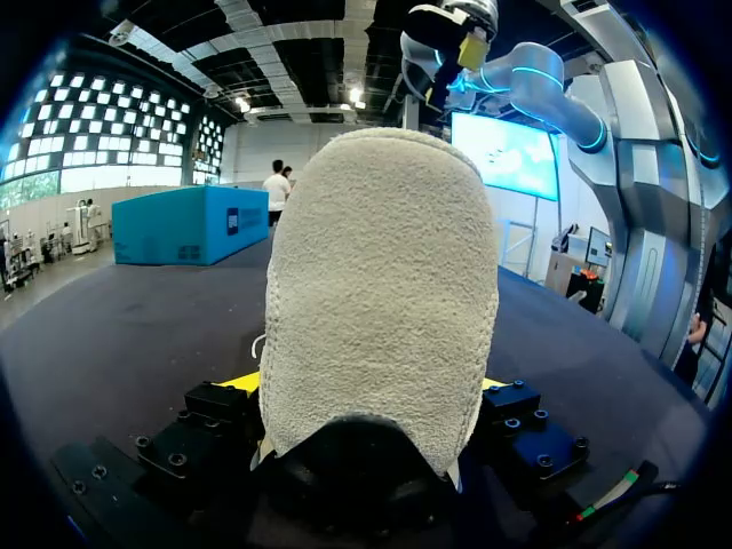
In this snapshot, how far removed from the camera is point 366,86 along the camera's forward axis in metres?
4.606

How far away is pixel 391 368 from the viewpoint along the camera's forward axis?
0.052 m

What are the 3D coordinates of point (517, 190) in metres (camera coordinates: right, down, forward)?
(1.317, -0.769, 1.665)

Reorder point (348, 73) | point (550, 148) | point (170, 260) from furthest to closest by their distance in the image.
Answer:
point (348, 73) > point (550, 148) > point (170, 260)

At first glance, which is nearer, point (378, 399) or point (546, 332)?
point (378, 399)

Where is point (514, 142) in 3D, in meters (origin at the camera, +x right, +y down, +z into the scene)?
(1.305, -1.197, 1.547)

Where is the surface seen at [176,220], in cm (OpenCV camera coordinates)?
(-32.7, -10.5, 32.1)

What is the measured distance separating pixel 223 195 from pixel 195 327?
0.306 metres

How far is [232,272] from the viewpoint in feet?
1.112

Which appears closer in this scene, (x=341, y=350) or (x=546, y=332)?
(x=341, y=350)

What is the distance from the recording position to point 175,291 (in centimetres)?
24.5

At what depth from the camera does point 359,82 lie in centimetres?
433.3

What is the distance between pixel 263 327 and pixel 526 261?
357.6 cm

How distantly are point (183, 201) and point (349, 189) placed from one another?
1.354 feet

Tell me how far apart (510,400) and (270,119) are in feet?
25.659

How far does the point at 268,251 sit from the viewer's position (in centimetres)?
50.4

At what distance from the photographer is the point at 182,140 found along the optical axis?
13.308 ft

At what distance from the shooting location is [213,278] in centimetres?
30.2

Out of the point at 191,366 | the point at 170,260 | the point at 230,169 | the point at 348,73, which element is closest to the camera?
the point at 191,366

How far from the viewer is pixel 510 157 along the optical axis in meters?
1.606

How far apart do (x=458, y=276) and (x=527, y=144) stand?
2345 millimetres

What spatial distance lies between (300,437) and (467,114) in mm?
2338

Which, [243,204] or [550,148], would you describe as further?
[550,148]
